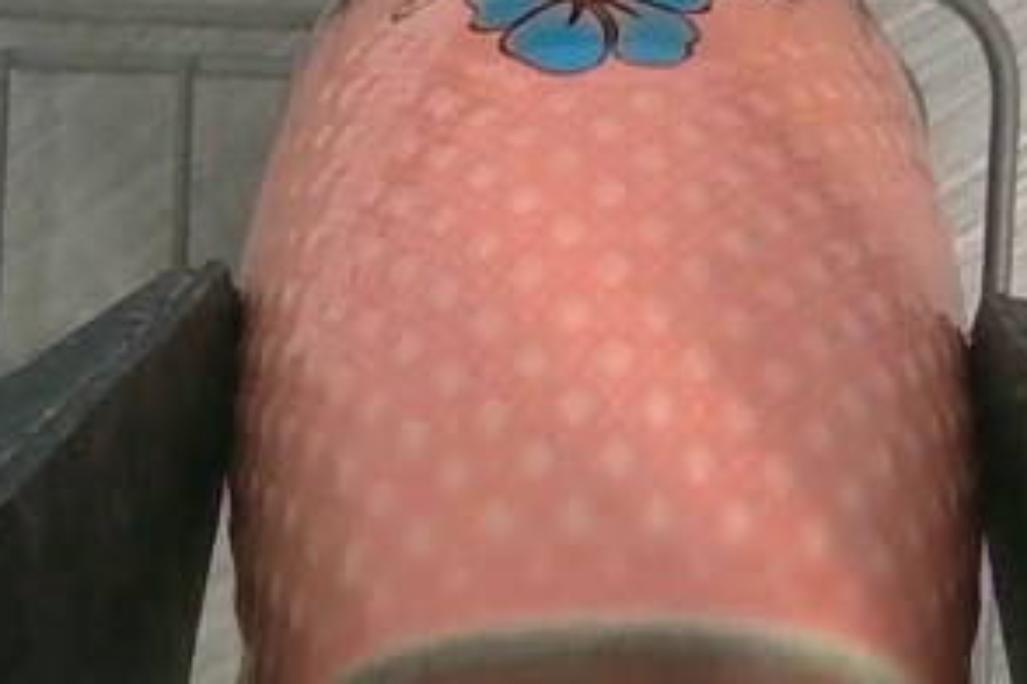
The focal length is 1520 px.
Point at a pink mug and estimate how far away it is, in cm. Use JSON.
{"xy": [609, 451], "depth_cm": 12.2}
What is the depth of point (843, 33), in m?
0.161
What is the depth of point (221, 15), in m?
0.264
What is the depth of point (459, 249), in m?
0.135
